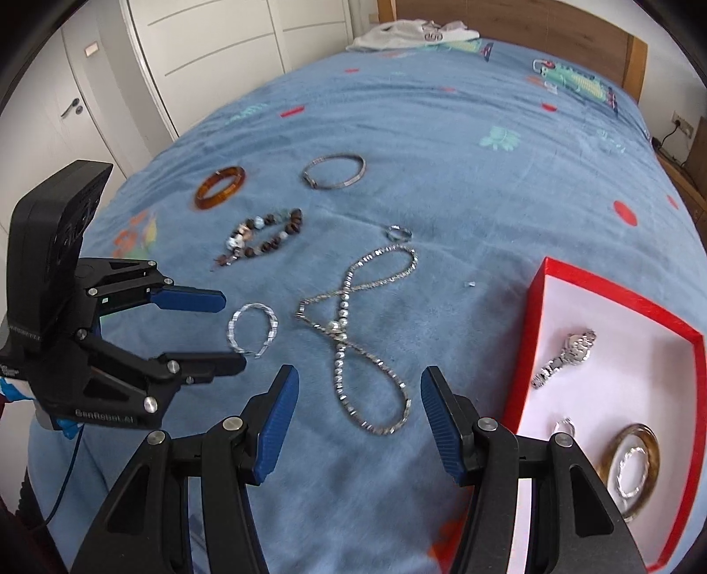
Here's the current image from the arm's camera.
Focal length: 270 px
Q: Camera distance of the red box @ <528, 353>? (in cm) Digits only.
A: 13.3
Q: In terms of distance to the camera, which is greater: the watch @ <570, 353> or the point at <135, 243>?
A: point at <135, 243>
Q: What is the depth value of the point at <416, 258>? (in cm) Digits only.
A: 19.5
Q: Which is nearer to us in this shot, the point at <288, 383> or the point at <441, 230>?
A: point at <288, 383>
